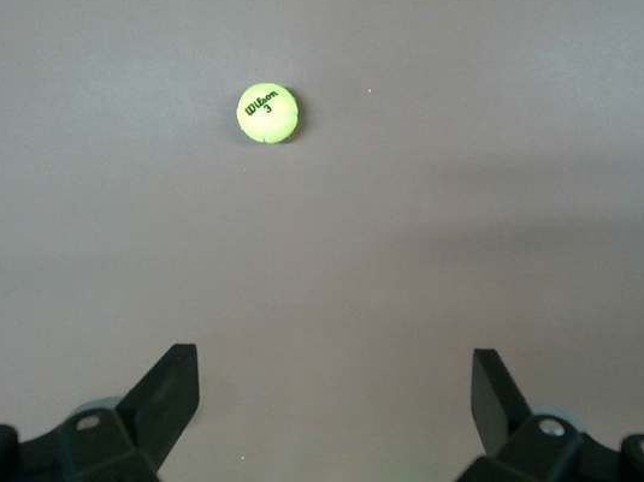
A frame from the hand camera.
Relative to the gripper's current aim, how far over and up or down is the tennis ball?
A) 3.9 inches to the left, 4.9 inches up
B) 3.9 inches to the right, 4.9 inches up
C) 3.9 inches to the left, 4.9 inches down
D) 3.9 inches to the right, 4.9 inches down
A
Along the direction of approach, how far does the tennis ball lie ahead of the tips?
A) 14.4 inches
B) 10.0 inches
A
